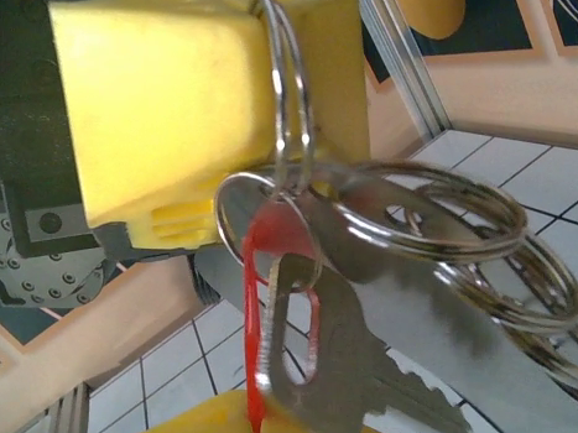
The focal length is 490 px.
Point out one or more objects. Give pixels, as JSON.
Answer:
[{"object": "silver key", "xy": [328, 358]}, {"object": "keyring", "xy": [285, 73]}, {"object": "red key", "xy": [251, 295]}]

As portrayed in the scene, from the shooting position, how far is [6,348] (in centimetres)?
71.5

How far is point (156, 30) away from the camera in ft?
0.201

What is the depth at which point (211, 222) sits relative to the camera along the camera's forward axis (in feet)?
0.281

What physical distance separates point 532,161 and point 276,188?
2.035ft

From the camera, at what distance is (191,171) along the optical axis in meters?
0.064

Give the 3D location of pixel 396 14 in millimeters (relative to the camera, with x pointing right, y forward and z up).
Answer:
(158, 753, 300)

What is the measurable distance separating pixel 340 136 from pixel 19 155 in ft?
0.296

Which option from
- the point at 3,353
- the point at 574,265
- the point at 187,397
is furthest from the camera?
the point at 3,353

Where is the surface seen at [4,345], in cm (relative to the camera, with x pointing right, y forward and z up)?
(-44.3, 71.3, -20.1)

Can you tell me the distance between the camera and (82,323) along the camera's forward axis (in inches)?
29.36

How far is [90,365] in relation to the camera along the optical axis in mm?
767

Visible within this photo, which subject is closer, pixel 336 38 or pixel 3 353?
pixel 336 38

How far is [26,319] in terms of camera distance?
2.340ft

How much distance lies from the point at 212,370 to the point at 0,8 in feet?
1.826

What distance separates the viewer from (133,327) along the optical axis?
774mm

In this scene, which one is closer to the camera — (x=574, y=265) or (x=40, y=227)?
(x=40, y=227)

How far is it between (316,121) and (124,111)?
0.026 m
